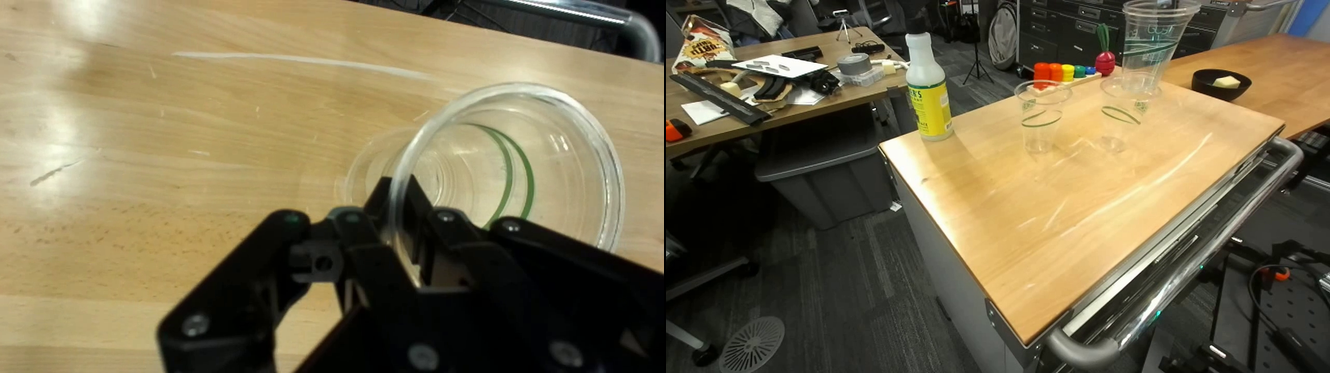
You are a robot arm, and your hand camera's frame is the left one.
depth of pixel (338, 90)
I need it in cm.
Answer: about 35.0 cm
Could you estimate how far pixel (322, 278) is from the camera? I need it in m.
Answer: about 0.123 m
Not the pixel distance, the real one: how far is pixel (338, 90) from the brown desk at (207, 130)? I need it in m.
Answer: about 0.122 m
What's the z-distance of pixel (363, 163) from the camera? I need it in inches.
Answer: about 14.1 in
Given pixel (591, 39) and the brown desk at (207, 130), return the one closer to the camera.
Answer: the brown desk at (207, 130)
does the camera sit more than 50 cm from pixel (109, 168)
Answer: no
